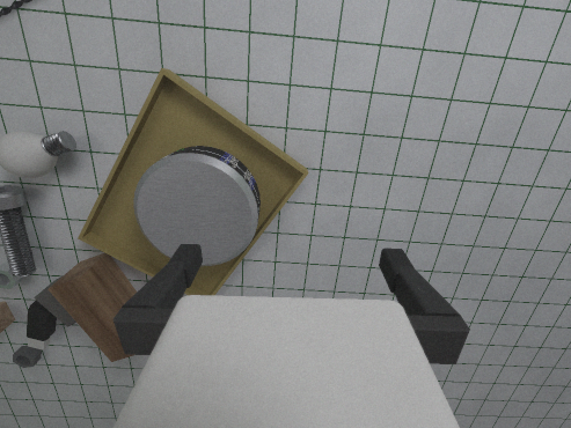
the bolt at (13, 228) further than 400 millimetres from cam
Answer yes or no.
no
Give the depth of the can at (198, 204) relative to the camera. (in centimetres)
Its depth is about 19 centimetres.
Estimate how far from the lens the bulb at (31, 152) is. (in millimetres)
About 187 millimetres from the camera.
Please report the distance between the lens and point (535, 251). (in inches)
It's roughly 10 inches from the lens.
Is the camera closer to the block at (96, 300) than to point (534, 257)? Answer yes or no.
yes
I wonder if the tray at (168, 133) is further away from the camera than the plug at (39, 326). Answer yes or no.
no
